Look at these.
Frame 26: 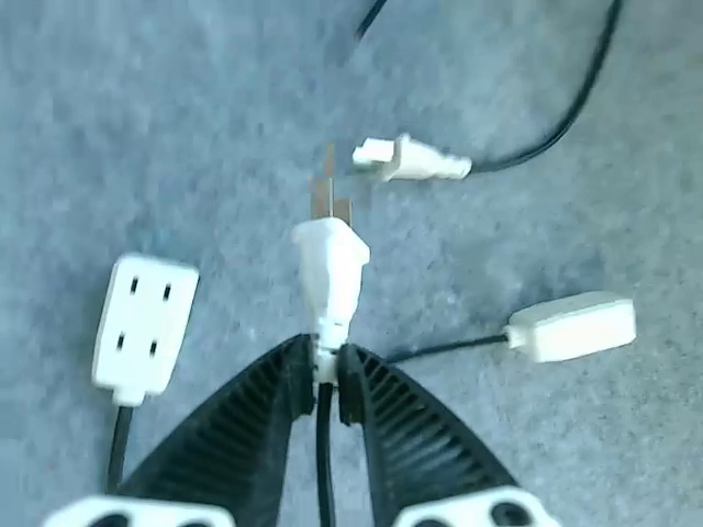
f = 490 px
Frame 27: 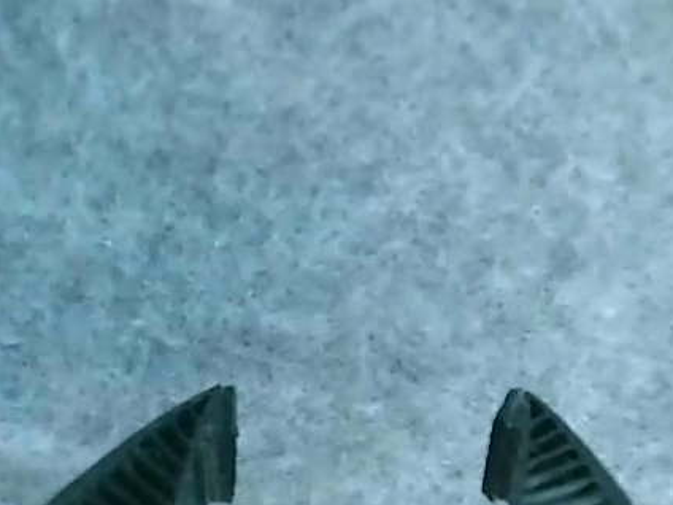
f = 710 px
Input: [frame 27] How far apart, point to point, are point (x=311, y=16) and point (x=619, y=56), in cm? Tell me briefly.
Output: About 5.5 centimeters.
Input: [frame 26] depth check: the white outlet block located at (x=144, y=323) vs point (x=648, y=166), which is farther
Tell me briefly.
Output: My answer is point (x=648, y=166).
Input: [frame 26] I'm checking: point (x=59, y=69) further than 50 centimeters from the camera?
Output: no
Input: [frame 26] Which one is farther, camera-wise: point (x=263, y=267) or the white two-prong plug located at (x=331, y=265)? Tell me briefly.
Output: Point (x=263, y=267) is further.
